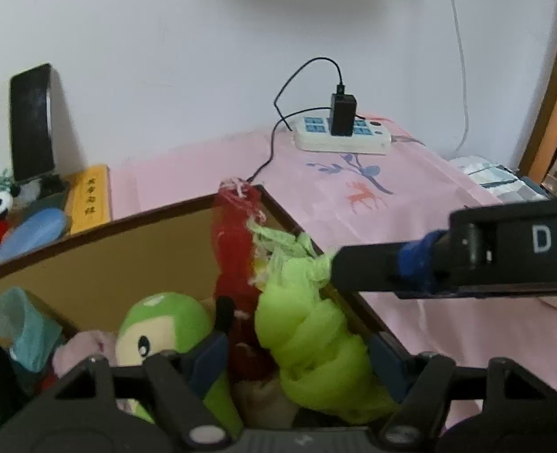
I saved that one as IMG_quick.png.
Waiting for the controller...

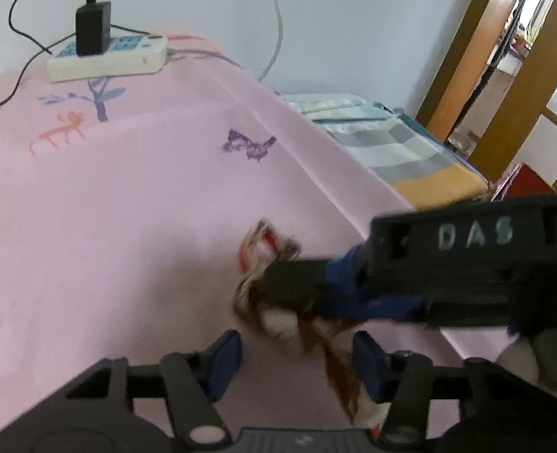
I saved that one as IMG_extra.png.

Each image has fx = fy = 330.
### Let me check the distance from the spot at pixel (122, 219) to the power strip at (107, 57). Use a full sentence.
Measured point to point, the spot at pixel (122, 219) and the power strip at (107, 57) are 10.8 inches apart.

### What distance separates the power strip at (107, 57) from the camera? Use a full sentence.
The camera depth at the power strip at (107, 57) is 13.3 inches.

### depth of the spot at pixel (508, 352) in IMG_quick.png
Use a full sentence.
The distance from the camera to the spot at pixel (508, 352) in IMG_quick.png is 10.0 inches.

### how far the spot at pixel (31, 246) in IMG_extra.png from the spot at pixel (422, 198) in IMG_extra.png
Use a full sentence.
The distance of the spot at pixel (31, 246) in IMG_extra.png from the spot at pixel (422, 198) in IMG_extra.png is about 18.8 inches.

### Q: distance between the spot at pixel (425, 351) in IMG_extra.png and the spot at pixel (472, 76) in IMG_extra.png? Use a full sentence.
The actual distance between the spot at pixel (425, 351) in IMG_extra.png and the spot at pixel (472, 76) in IMG_extra.png is close to 53.9 inches.

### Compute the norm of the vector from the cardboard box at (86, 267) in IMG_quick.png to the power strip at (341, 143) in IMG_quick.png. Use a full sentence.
The cardboard box at (86, 267) in IMG_quick.png and the power strip at (341, 143) in IMG_quick.png are 17.6 inches apart.

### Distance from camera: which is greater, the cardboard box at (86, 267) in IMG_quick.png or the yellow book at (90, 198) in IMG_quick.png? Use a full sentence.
Looking at the cardboard box at (86, 267) in IMG_quick.png and the yellow book at (90, 198) in IMG_quick.png, the one further back is the yellow book.

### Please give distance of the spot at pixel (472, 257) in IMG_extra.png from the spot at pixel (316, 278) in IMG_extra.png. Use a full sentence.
The spot at pixel (472, 257) in IMG_extra.png and the spot at pixel (316, 278) in IMG_extra.png sit about 2.6 inches from each other.

